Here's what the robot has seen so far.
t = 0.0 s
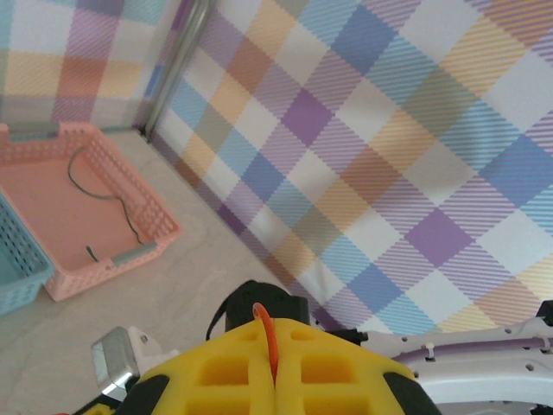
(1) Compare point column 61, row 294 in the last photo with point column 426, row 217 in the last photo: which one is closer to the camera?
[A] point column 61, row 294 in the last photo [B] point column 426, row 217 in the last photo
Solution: [A]
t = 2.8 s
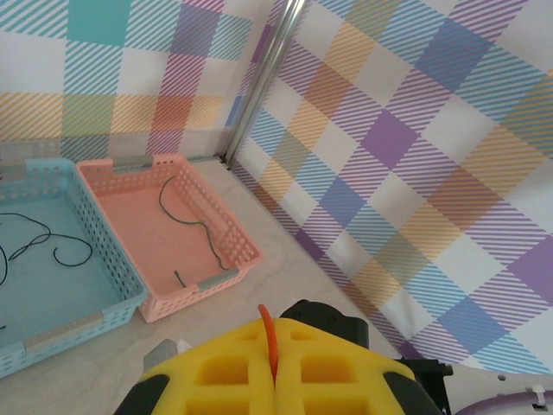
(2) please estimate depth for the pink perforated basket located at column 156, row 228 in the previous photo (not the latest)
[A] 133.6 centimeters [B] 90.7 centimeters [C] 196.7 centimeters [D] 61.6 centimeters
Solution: [D]
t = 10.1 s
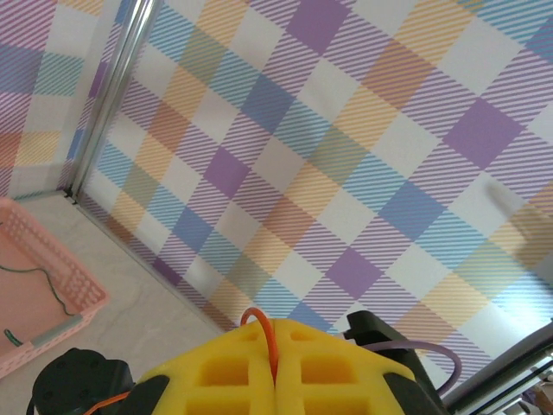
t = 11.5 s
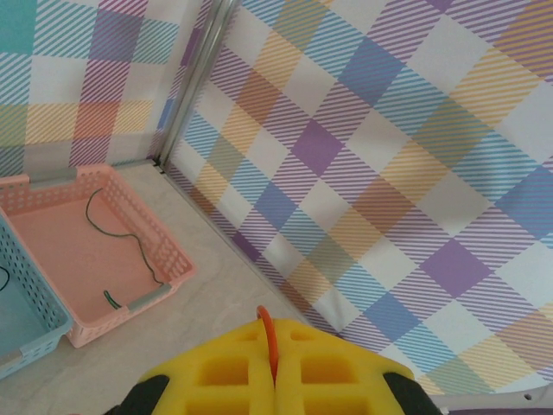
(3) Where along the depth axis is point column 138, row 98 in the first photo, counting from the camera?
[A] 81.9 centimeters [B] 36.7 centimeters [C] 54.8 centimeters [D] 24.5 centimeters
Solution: [A]
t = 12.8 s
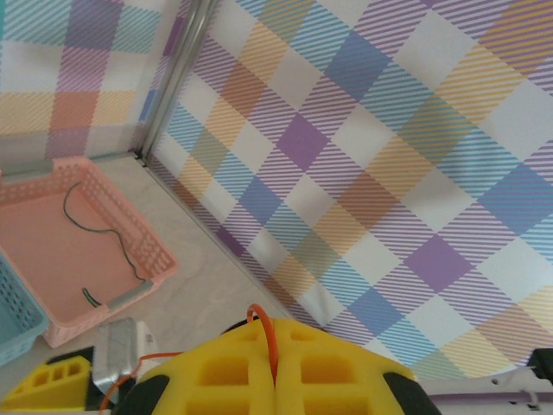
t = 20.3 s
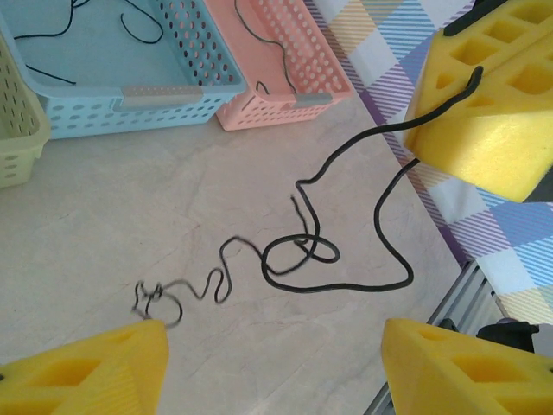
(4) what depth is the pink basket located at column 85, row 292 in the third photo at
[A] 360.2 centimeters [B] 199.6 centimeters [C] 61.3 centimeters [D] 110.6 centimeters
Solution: [C]
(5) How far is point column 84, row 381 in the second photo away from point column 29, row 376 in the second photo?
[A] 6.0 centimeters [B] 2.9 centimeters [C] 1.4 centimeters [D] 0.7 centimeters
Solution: [A]
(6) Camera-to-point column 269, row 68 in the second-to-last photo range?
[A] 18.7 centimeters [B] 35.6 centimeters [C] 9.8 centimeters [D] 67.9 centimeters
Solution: [D]
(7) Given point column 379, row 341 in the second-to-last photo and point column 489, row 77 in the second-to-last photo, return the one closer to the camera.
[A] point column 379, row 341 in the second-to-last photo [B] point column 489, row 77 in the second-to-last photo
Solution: [B]
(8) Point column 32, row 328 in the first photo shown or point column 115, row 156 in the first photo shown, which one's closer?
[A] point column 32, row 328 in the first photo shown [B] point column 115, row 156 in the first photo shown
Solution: [A]
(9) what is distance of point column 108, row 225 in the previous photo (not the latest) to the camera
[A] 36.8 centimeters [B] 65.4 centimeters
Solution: [B]
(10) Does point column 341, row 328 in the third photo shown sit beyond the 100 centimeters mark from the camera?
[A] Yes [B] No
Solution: [B]
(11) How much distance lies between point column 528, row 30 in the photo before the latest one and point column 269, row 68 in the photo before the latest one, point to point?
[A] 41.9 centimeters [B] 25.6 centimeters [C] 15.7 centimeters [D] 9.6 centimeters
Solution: [A]
